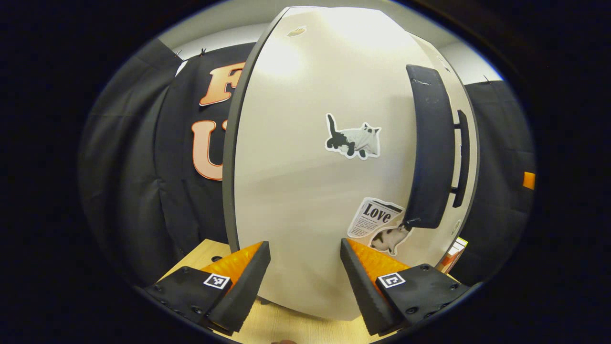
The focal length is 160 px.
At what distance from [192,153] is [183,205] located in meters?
0.36

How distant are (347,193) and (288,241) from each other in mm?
97

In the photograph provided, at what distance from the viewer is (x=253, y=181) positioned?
17.1 centimetres

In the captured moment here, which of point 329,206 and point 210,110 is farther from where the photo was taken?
point 210,110

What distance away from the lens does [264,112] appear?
0.17 metres

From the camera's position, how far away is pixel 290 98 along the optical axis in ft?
0.54

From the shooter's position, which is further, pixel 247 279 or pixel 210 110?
pixel 210 110

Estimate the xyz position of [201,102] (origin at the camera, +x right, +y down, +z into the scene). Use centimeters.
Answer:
(-57.4, -45.8, 62.1)

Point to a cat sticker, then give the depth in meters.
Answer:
(353,141), 0.158 meters

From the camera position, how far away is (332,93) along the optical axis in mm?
159

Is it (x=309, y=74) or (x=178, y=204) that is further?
(x=178, y=204)

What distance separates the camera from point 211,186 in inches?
27.37

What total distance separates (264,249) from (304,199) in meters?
0.07

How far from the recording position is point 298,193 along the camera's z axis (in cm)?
16.6

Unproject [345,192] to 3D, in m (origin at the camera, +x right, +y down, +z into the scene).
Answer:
(0.045, 0.022, 0.161)

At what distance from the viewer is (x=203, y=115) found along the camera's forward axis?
0.63 m

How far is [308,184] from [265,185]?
0.163 feet

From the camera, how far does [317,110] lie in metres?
0.16
